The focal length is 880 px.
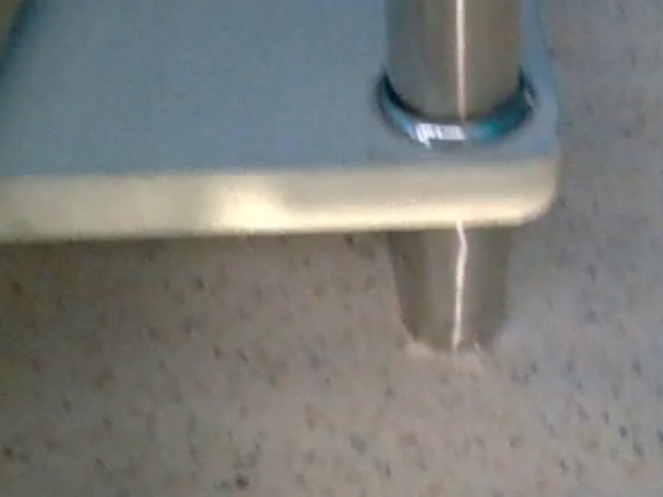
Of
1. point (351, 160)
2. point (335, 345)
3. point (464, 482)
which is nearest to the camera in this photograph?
point (351, 160)

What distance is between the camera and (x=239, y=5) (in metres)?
0.194

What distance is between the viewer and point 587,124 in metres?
0.260

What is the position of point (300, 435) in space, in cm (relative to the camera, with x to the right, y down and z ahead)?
(-0.6, 4.1, 19.5)

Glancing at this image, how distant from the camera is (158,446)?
196 millimetres

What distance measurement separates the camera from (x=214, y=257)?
0.234m

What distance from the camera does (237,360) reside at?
21.0 cm

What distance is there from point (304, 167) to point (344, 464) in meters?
0.068

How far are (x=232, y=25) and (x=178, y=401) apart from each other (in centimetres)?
8.3

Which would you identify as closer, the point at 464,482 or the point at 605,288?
the point at 464,482

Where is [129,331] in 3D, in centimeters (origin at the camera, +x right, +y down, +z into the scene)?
(-4.8, 2.0, 21.9)

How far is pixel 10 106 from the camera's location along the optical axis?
173 mm

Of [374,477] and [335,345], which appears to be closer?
[374,477]

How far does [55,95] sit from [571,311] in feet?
0.409

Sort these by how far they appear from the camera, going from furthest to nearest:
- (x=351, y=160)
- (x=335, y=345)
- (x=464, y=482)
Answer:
(x=335, y=345), (x=464, y=482), (x=351, y=160)

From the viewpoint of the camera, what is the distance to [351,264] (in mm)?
229

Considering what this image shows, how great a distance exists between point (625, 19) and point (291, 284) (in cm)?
16.1

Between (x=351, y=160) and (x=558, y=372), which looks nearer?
(x=351, y=160)

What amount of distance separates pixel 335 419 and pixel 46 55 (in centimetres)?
9.6

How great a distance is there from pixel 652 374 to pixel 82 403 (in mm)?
130

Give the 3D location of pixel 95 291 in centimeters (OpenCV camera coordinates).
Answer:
(-5.8, 1.1, 22.9)

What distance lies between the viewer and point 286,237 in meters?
0.236

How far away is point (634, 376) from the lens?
197 millimetres
